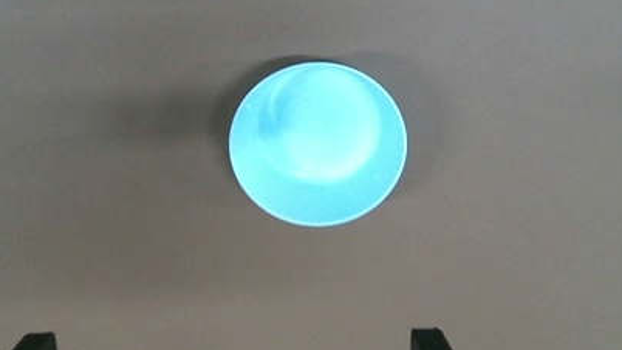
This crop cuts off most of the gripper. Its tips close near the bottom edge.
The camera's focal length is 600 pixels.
Left/right offset of the blue bowl at [317, 135] with respect to the end effector? The left-right offset of the blue bowl at [317, 135] with respect to the end effector is 1.8 inches to the right.
Please tell me if, in the camera image, the end effector must shift up or down to be aimed at the blue bowl at [317, 135]. Judging by the wrist camera, the tool tip reaches alignment with the blue bowl at [317, 135] by moving up.
Along the gripper's forward direction, how far do the fingertips have left to the blue bowl at [317, 135]? The forward offset of the blue bowl at [317, 135] from the gripper's fingertips along the approach axis is 11.3 inches.
